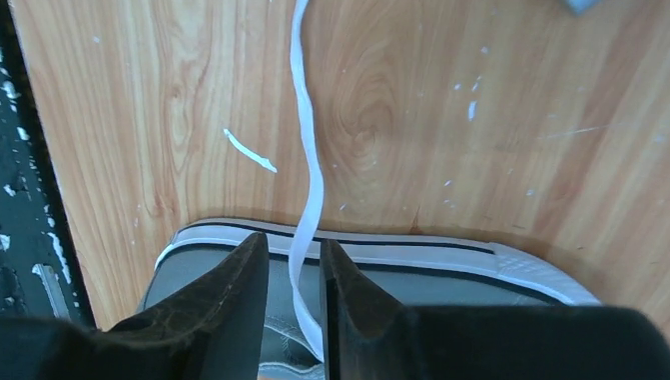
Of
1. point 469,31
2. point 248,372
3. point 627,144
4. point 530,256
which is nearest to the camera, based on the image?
point 248,372

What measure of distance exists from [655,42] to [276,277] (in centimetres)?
19.0

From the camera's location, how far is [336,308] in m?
0.087

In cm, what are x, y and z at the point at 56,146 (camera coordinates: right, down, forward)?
(-14.9, -2.3, 21.8)

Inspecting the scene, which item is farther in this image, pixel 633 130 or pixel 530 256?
pixel 530 256

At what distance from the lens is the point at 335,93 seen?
0.195m

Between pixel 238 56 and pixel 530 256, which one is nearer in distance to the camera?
pixel 238 56

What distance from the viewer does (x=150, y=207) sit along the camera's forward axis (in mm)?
236

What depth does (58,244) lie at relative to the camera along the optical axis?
0.841ft

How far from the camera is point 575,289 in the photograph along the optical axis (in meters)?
0.211

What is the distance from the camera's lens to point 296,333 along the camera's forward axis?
0.680 ft

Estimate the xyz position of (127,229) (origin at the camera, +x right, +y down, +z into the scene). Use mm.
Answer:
(-123, 23, 245)

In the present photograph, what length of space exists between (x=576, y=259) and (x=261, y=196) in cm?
17.2

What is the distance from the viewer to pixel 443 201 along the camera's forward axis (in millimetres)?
222

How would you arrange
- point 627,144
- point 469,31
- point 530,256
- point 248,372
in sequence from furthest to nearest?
point 530,256, point 627,144, point 469,31, point 248,372

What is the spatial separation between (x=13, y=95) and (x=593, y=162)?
285 millimetres

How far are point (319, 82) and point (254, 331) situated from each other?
116mm

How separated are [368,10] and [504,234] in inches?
5.27

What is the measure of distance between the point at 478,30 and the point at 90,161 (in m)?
0.202

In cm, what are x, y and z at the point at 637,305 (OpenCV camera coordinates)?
(17.0, 6.5, 25.0)

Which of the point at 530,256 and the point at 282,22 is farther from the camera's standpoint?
the point at 530,256

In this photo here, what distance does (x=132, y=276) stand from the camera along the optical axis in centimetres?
26.6

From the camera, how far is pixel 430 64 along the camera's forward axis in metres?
0.186
